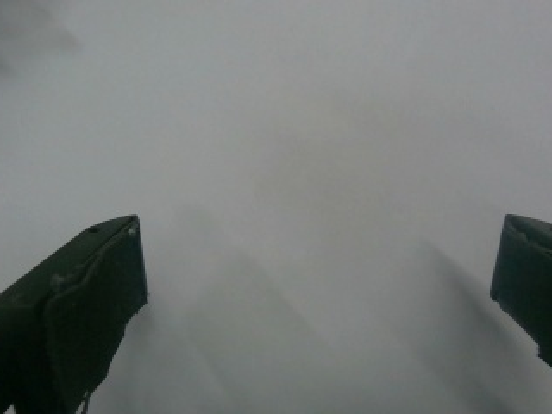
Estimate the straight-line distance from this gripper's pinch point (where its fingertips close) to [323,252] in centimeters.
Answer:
0.9

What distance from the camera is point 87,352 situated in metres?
0.067

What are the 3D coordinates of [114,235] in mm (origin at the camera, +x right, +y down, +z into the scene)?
(-33, 6, 78)

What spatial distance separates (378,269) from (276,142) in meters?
0.058

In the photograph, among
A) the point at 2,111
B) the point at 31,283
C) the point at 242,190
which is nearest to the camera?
the point at 31,283

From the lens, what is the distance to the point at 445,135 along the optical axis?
13.4cm

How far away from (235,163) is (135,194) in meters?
0.037

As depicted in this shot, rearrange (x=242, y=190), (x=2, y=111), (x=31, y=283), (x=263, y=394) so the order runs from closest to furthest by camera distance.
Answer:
(x=31, y=283), (x=263, y=394), (x=242, y=190), (x=2, y=111)

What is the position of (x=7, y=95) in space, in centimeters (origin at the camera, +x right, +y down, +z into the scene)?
(-11.5, -4.8, 16.3)

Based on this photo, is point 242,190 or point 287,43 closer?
point 242,190

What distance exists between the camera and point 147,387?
10.4 cm

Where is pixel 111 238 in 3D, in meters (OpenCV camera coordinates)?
(-0.034, 0.007, 0.077)

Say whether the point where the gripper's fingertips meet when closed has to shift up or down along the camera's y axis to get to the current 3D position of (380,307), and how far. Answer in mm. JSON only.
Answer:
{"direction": "down", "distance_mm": 23}

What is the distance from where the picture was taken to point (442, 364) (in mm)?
99

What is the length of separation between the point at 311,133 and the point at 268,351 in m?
0.077

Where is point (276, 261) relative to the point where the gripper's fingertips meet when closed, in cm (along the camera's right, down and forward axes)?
(-1.1, 1.0, 0.5)

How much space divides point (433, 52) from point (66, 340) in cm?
16.2

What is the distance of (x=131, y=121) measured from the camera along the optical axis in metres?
0.150

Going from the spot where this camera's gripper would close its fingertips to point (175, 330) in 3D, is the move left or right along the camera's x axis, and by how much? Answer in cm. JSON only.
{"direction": "left", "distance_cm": 4.1}

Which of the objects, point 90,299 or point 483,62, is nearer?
point 90,299

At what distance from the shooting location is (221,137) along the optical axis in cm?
14.2

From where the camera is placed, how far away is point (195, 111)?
0.149 metres

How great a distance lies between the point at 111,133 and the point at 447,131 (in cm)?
12.8

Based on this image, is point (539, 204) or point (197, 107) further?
point (197, 107)

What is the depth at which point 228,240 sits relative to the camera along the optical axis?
0.399 feet

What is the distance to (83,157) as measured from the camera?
0.144 metres

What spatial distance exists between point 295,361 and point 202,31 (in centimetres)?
14.7
